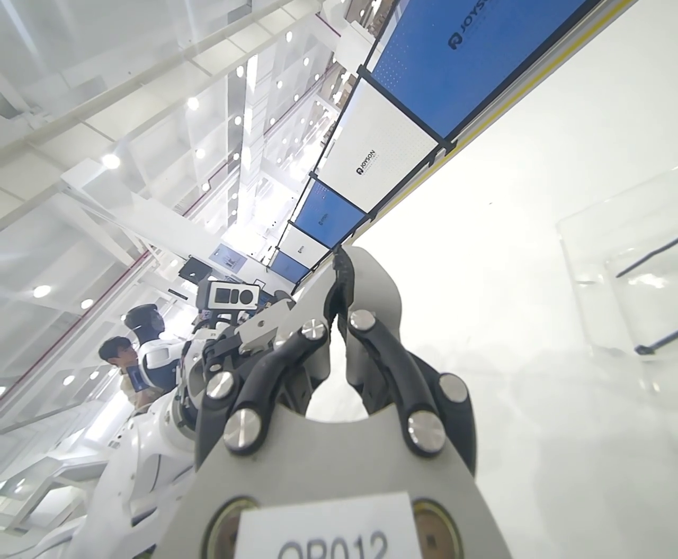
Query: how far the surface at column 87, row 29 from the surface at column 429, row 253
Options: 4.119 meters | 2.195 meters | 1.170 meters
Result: 4.119 meters
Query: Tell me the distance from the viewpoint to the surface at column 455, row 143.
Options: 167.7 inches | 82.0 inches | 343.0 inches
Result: 82.0 inches
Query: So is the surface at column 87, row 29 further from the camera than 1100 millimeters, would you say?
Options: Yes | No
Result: Yes
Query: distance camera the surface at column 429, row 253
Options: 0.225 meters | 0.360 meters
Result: 0.360 meters
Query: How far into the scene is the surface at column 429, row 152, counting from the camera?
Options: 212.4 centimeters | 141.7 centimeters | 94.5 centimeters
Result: 212.4 centimeters
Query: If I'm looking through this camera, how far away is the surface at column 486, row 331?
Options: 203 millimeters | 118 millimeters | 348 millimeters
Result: 203 millimeters
